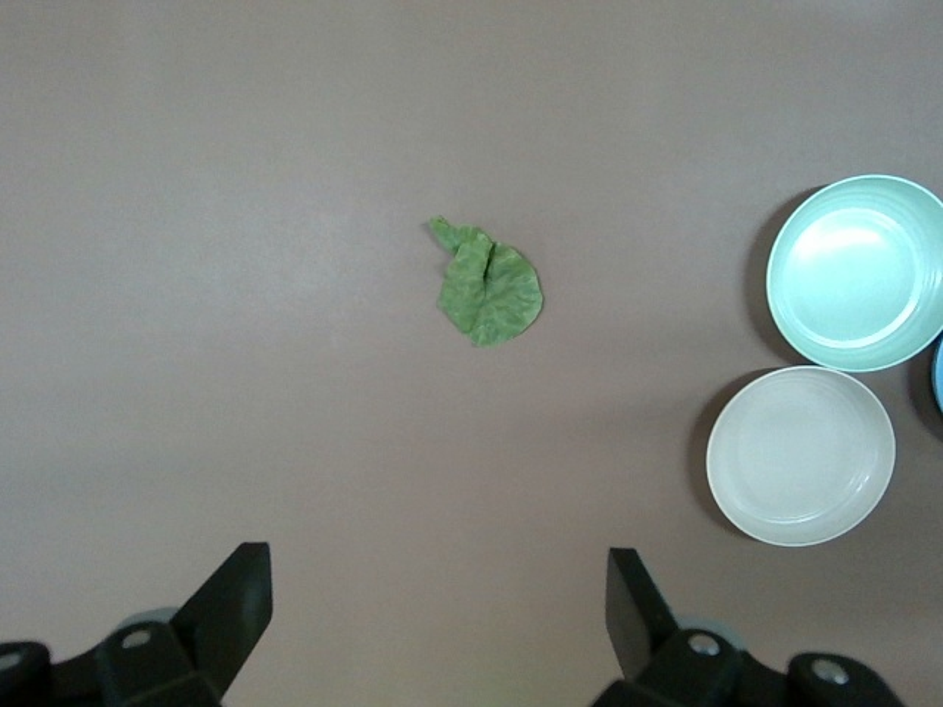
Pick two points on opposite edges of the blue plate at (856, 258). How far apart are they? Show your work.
Physical size ≈ 19.6 cm
Edges: (854, 177), (854, 370)
Size in pixels = 370 - 177 = 193 px
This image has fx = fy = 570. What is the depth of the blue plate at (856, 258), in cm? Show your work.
Distance = focal length · physical size / size in pixels = 570 · 19.6 / 193 = 57.9 cm
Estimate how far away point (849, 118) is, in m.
0.577
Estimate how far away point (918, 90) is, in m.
0.572
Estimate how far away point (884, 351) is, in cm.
59.1
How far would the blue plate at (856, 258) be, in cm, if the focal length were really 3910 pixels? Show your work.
Distance = focal length · physical size / size in pixels = 3910 · 19.6 / 193 = 397.1 cm
